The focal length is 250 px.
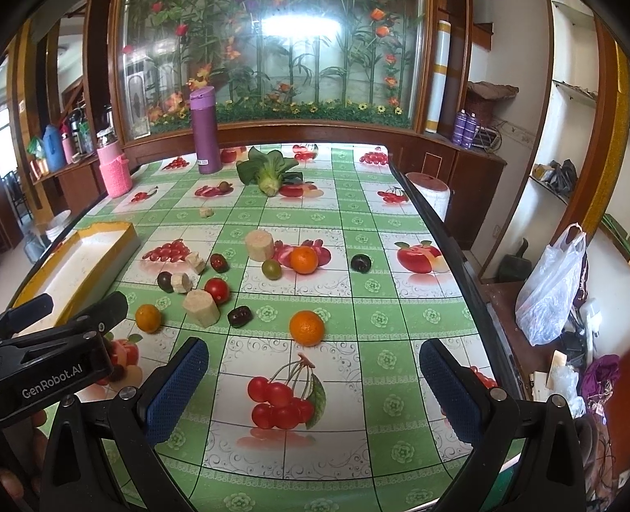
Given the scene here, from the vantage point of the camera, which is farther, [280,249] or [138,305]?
[280,249]

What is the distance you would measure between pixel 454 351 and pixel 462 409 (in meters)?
0.21

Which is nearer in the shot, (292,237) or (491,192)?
(292,237)

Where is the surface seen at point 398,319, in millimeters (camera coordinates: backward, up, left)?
(-269, -71, -95)

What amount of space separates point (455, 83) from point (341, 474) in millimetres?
1737

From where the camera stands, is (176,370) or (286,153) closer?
(176,370)

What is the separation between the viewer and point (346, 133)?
1231 millimetres

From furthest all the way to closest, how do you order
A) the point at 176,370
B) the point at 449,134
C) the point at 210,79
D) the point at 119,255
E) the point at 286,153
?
the point at 449,134
the point at 210,79
the point at 286,153
the point at 119,255
the point at 176,370

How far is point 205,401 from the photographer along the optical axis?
18.5 cm

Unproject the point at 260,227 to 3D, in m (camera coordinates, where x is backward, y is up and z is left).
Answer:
(-0.396, 0.046, 0.086)

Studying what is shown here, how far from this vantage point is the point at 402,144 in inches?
49.61

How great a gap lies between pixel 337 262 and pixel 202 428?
257 millimetres

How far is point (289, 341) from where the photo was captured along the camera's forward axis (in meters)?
0.24

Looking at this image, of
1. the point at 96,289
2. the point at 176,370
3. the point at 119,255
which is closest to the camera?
the point at 176,370

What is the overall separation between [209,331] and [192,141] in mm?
1326

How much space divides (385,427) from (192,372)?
0.17 metres

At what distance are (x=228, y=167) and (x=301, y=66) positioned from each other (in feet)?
3.06

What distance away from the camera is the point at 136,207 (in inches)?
17.60

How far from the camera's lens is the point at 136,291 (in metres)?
0.28

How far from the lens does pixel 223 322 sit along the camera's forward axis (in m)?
0.26

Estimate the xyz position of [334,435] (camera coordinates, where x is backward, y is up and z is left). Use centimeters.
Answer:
(-17.1, -14.8, -1.7)

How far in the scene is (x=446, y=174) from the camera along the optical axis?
4.158ft

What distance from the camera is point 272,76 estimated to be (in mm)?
1101
